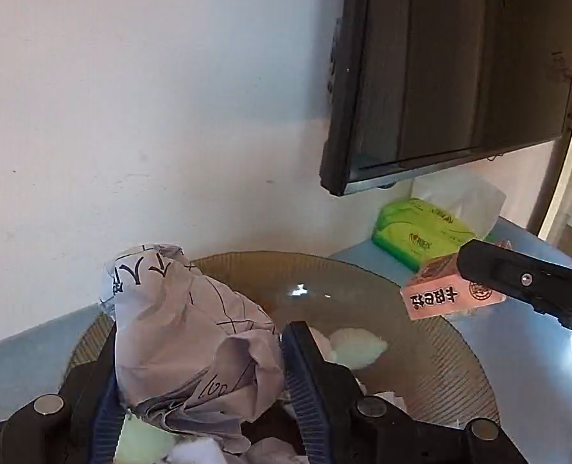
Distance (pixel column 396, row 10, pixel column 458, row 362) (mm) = 243
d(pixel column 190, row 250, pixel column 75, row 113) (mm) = 143
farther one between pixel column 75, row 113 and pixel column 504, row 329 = pixel column 504, row 329
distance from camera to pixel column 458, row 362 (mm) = 266
